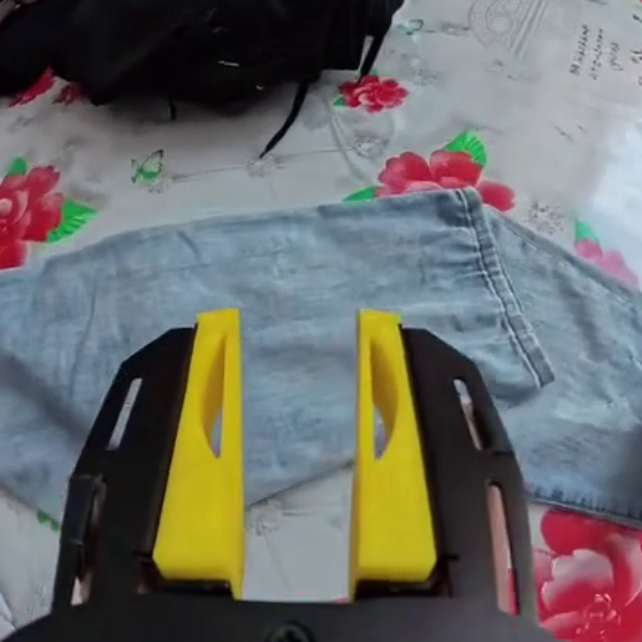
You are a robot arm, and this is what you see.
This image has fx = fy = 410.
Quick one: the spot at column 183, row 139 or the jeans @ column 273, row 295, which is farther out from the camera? the spot at column 183, row 139
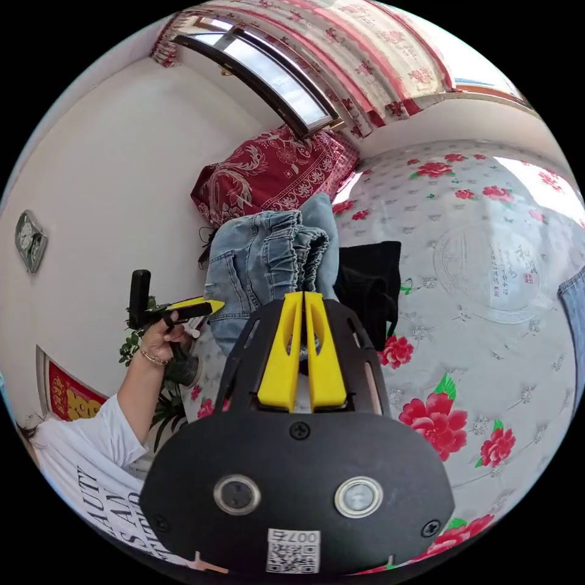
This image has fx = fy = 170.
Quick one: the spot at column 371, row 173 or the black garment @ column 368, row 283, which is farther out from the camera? the spot at column 371, row 173
